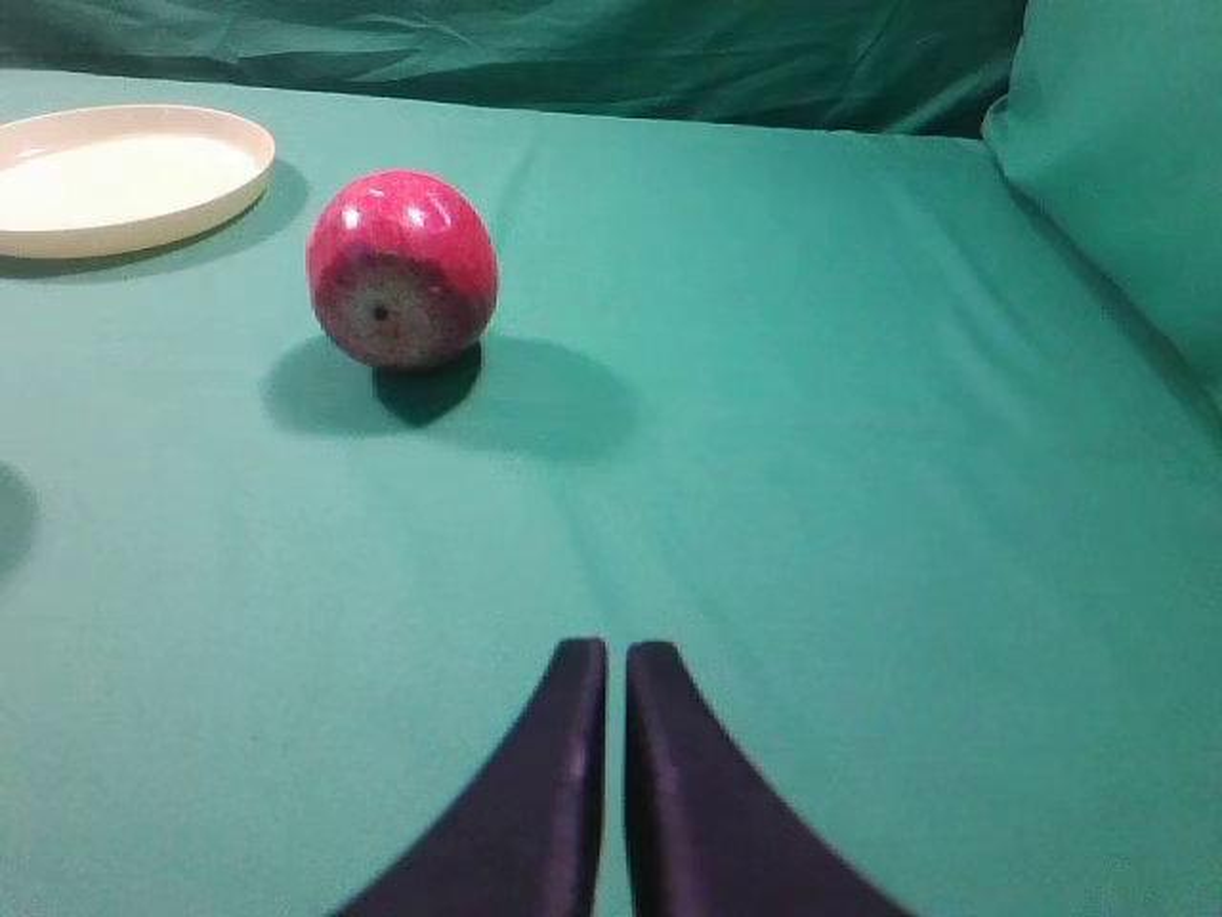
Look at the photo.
Compare the plate with the apple: which one is closer to the camera? apple
Would you mind estimating how wide the apple is (cm)? A rough figure will do. 7
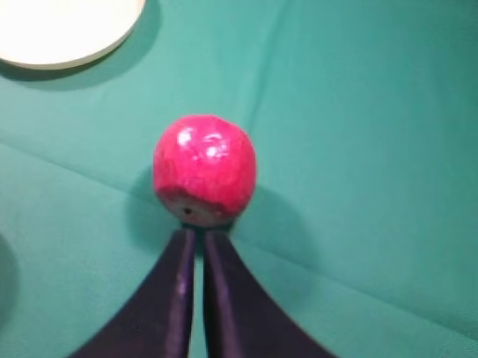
Compare the yellow plate with the apple: which one is closer to the camera? apple
